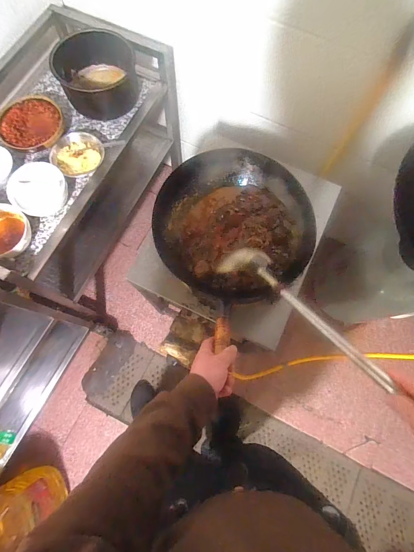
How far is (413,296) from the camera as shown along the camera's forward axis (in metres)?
0.941

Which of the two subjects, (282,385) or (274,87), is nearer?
(274,87)

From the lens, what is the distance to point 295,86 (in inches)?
38.35

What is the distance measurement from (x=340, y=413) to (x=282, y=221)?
3.322ft

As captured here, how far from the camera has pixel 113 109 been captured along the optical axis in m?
0.910

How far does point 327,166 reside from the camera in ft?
3.466

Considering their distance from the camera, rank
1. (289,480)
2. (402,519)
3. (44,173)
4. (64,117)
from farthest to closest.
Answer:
(402,519), (64,117), (44,173), (289,480)

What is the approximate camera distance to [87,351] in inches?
51.61

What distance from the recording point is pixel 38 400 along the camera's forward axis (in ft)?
3.728

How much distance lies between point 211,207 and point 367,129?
0.571m

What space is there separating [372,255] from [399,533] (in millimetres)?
1151

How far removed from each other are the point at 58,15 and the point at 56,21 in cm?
1.6

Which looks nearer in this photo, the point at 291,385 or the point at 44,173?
the point at 44,173

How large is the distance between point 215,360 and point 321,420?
105.3 centimetres

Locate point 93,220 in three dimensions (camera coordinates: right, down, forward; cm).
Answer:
(-41.5, -20.2, 107.3)

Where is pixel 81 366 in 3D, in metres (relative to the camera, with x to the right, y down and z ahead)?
(-0.558, 0.401, 1.305)

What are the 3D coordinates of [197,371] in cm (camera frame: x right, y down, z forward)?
(-1.6, 16.2, 49.7)

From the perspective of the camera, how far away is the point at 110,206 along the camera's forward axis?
1153mm

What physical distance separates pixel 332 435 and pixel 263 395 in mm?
343

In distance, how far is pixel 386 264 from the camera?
966mm

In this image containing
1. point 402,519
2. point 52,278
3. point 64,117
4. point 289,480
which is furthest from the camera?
point 402,519

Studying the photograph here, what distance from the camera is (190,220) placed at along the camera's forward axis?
773 millimetres
